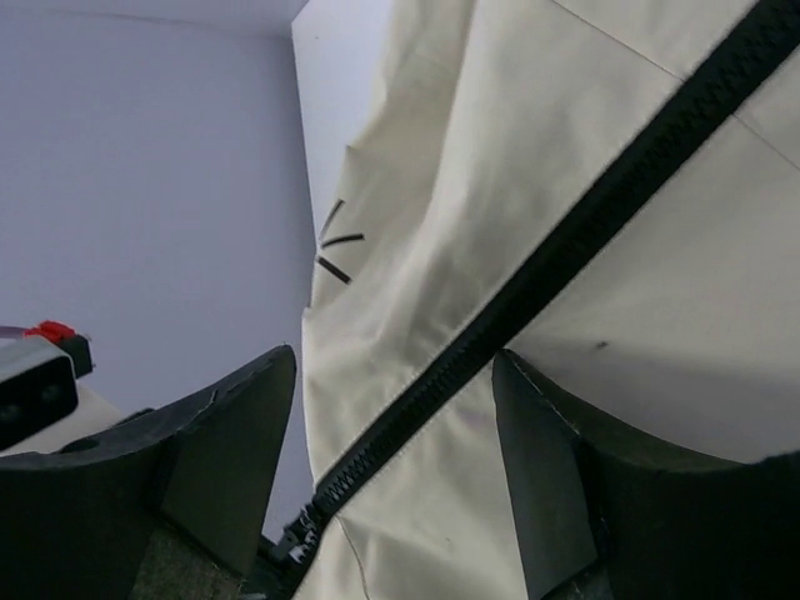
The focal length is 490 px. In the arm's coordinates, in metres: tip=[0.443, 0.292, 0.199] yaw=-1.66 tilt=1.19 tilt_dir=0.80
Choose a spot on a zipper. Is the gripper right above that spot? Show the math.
Zipper: pixel (523, 303)
Going straight down, the gripper lands at: (442, 349)
Offset right in the image ≈ 0.020 m
Offset up in the image ≈ 0.018 m
Image right, in the arm's axes = (cos(yaw), sin(yaw)) = (cos(-1.66), sin(-1.66)) = (-0.089, -0.996)
Image up, in the arm's axes = (-sin(yaw), cos(yaw)) = (0.996, -0.089)
Move = offset right × image right + offset up × image up = 0.020 × (-0.089, -0.996) + 0.018 × (0.996, -0.089) = (0.016, -0.022) m
New position = tip + move = (0.443, 0.292) + (0.016, -0.022) = (0.459, 0.270) m
Length of the move = √(0.016² + (-0.022)²) = 0.027 m
Lined up (within 0.02 m)? 0.027 ≥ 0.02, so no
